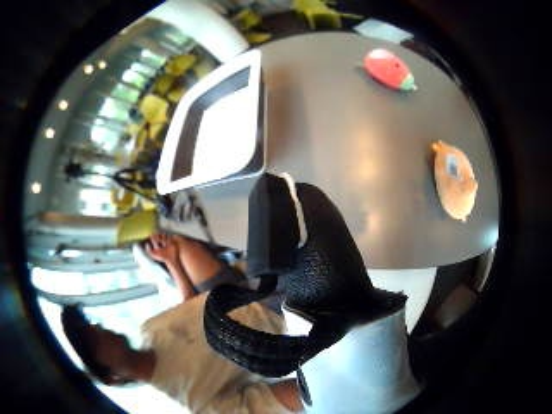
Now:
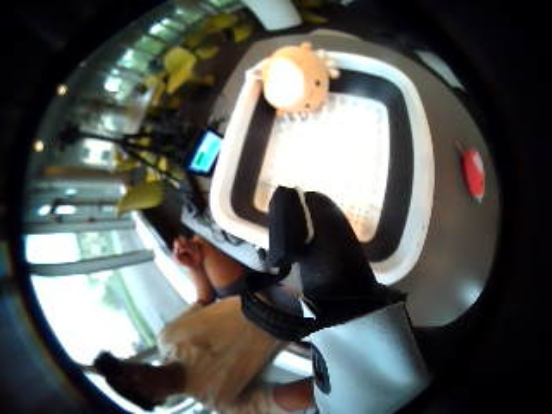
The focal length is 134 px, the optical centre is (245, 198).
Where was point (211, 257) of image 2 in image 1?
[186, 250]
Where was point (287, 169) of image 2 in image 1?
[205, 148]
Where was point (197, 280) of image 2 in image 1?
[176, 276]
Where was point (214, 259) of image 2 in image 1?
[189, 252]
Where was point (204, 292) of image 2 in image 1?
[185, 289]
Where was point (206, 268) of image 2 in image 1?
[183, 263]
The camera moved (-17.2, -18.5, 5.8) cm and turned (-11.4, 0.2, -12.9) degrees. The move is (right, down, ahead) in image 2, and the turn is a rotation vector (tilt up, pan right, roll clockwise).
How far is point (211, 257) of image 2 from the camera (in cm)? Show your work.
Same point in image 1: (186, 250)
Lens distortion: too large to triangulate
Depth ≈ 51.9 cm
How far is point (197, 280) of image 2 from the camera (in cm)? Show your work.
Same point in image 1: (176, 276)
Lens distortion: too large to triangulate
Depth ≈ 51.2 cm
